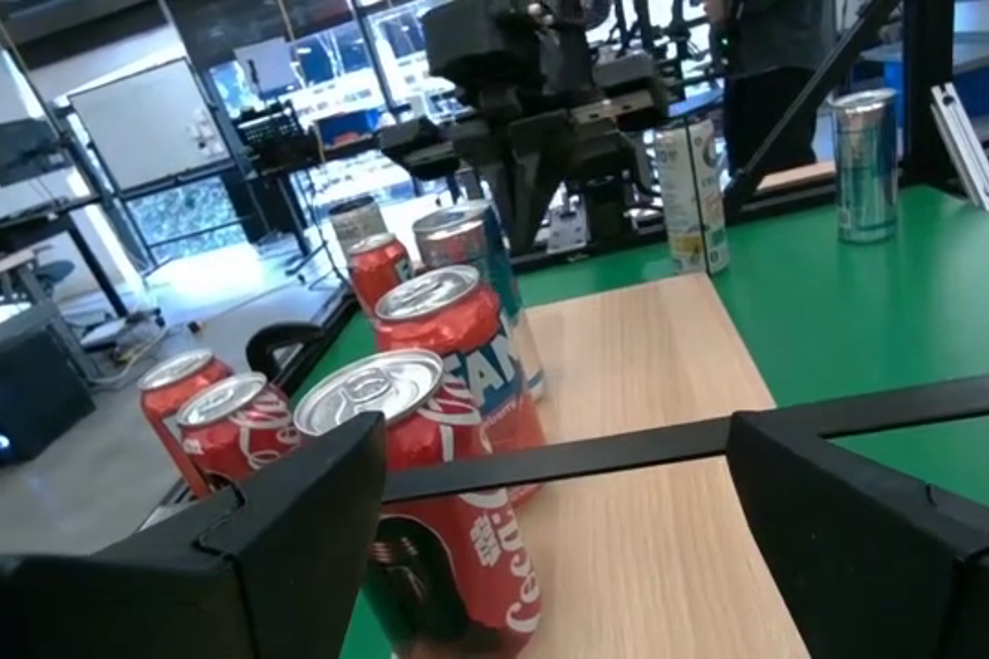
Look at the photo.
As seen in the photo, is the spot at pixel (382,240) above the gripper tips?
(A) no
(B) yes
B
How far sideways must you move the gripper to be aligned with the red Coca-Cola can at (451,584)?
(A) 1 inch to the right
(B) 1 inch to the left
B
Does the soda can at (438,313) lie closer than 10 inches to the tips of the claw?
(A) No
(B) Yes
B
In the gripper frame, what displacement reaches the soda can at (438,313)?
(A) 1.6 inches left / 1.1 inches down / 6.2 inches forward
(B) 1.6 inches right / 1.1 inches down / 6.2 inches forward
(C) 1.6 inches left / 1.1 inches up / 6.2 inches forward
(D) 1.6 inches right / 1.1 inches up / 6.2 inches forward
A
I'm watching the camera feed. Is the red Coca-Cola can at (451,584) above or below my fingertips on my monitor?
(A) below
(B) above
A
